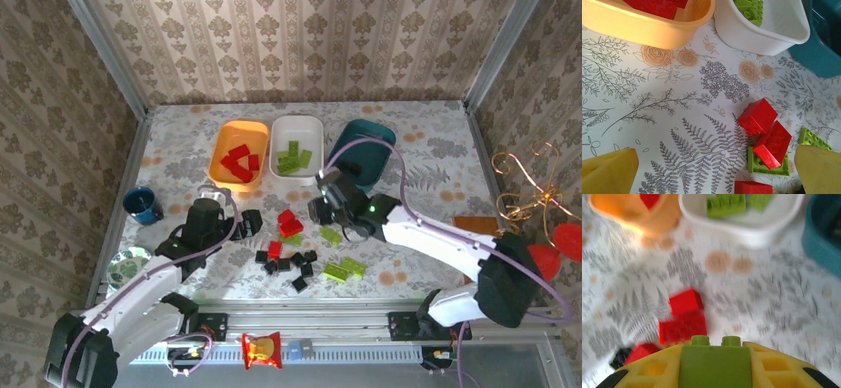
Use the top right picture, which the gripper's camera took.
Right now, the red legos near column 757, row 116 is 12cm from the gripper tips.
